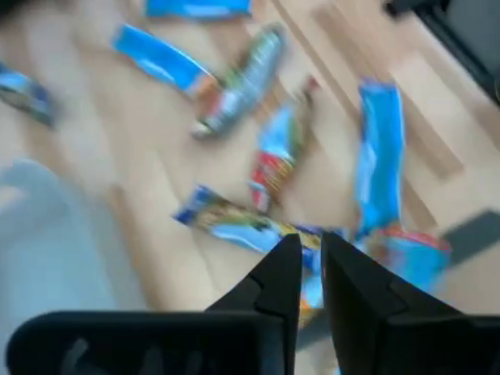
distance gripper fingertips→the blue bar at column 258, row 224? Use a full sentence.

The straight-line distance between the gripper tips and the blue bar at column 258, row 224 is 144 millimeters.

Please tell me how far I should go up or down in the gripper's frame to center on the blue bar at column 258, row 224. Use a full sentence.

The TCP, moving up or down in the tool frame to center on the blue bar at column 258, row 224, needs to go 54 millimeters down.

